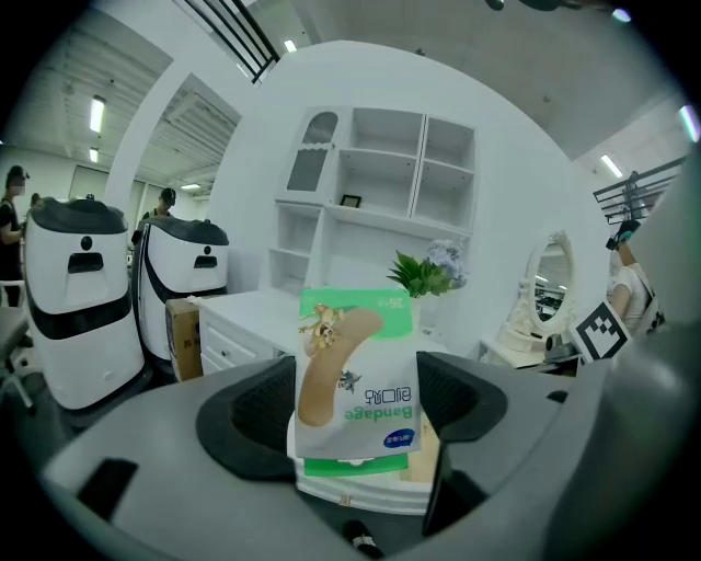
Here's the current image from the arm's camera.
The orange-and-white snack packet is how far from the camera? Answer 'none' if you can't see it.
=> none
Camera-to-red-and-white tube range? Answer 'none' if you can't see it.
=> none
